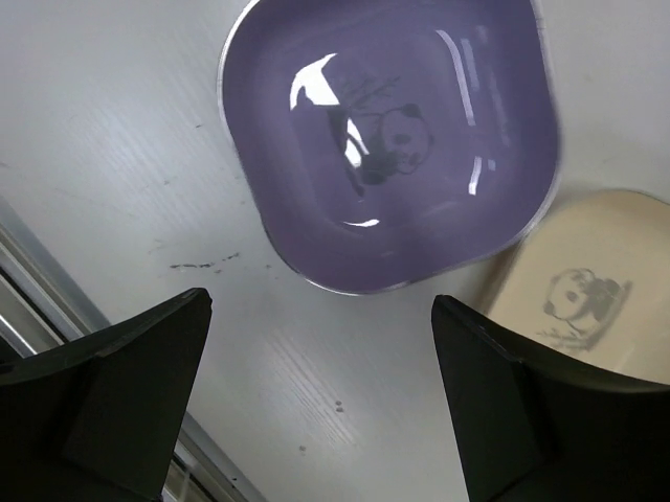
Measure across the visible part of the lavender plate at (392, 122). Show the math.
Physical size ≈ 15.0 cm
Edges: (236, 146), (558, 146)
Size in the image = 558 − 236 = 322 px
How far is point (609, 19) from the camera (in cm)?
20.2
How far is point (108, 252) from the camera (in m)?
0.228
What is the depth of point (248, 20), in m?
0.170
